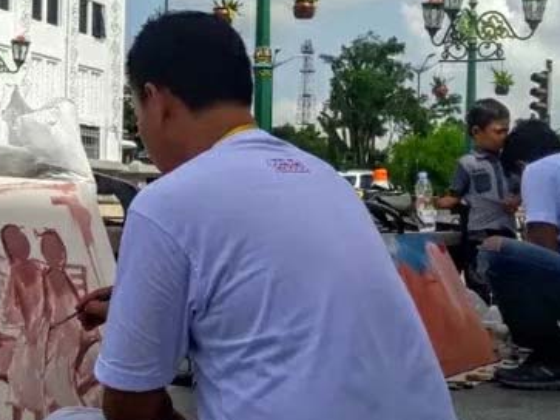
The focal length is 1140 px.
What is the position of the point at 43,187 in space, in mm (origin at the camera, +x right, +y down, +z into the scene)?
(-713, -67, 3413)

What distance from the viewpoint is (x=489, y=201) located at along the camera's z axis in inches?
287

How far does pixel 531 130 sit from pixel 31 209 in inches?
136

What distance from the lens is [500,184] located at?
727 centimetres

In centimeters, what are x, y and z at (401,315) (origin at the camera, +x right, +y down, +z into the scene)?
(21, 18, 200)

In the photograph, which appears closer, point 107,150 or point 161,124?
point 161,124

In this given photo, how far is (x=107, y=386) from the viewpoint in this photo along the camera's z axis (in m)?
2.01

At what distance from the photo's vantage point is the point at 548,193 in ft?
18.3

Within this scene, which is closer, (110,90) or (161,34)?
(161,34)

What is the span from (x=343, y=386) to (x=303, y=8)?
13588 mm

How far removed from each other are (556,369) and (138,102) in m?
4.03

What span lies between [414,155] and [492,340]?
47660 millimetres

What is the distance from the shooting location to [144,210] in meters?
1.93

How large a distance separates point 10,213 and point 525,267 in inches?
118

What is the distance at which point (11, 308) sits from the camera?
301 cm

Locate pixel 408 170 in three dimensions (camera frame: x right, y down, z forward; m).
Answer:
(6.02, -1.86, 54.13)

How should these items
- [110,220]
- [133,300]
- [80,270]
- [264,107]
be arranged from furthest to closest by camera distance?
[264,107], [110,220], [80,270], [133,300]

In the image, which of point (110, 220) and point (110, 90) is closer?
point (110, 220)

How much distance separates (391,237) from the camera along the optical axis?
5.76 meters

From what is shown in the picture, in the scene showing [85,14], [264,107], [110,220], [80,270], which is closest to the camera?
[80,270]

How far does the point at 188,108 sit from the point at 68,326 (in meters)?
1.32

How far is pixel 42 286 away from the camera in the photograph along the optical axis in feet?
10.5

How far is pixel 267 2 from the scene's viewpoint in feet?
40.9
